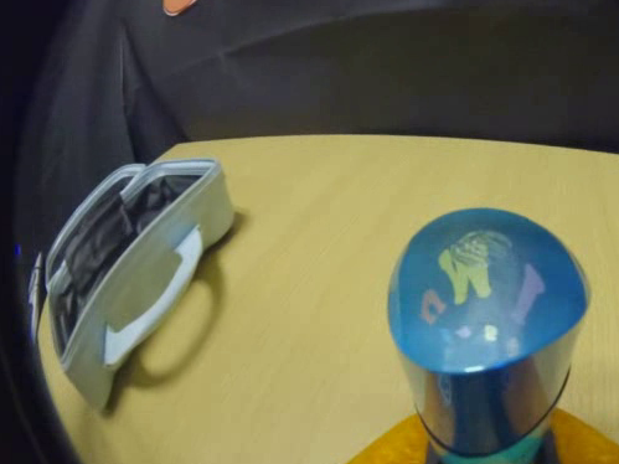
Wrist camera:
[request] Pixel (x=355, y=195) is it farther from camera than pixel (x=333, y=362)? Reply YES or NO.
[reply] YES.
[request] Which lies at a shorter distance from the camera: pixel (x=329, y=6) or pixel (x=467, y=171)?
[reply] Pixel (x=467, y=171).
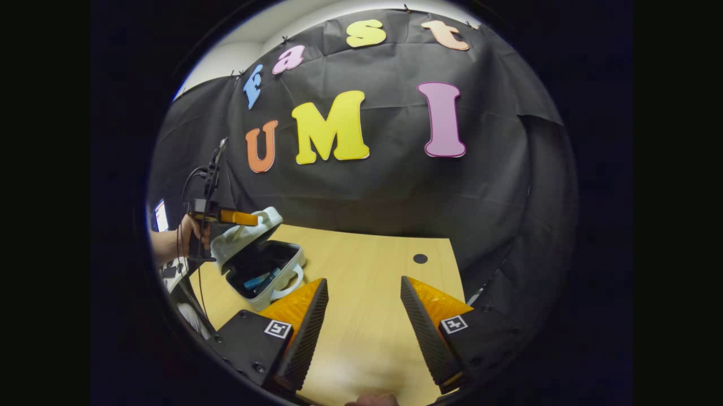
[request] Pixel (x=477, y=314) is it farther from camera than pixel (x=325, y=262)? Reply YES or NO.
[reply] NO.
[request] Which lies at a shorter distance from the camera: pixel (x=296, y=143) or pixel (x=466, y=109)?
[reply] Pixel (x=466, y=109).
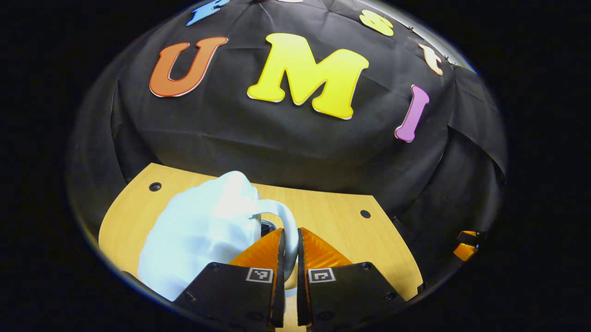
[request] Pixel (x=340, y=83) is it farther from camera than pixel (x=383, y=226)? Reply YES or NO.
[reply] NO.
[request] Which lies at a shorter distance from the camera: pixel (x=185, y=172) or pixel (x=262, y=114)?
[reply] Pixel (x=262, y=114).
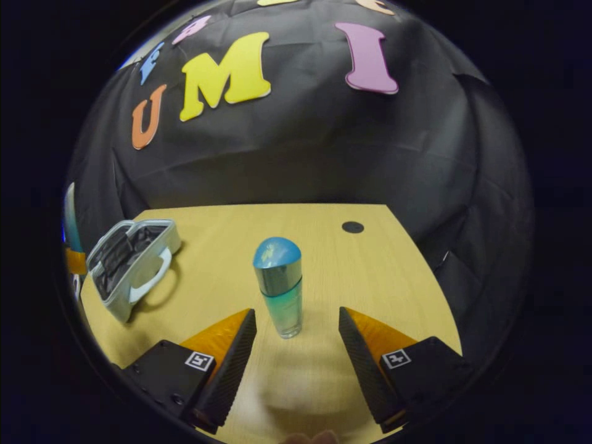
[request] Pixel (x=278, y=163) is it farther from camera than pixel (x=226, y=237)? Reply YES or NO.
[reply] YES.
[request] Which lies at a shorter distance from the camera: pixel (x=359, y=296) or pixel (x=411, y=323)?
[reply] Pixel (x=411, y=323).
